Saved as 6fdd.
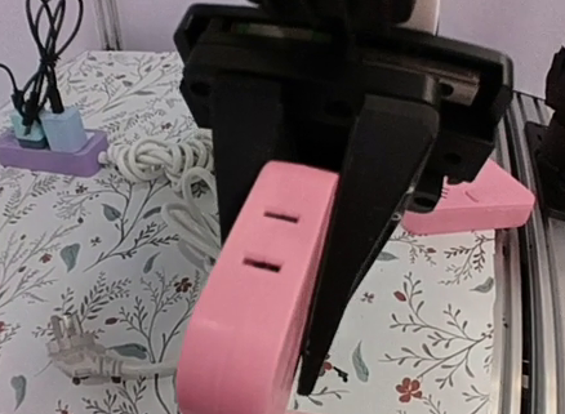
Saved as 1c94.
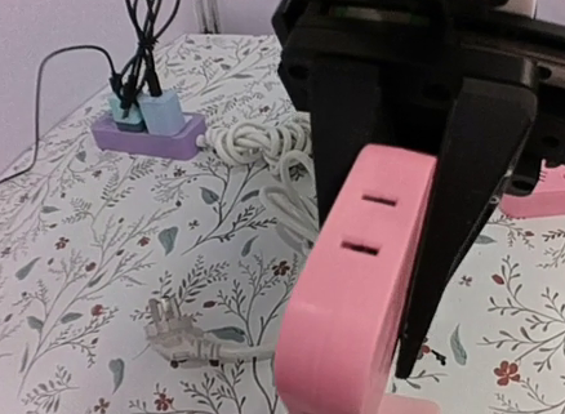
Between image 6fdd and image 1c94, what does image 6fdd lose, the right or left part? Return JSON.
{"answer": "left"}
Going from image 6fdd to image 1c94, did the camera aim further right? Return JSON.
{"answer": "no"}
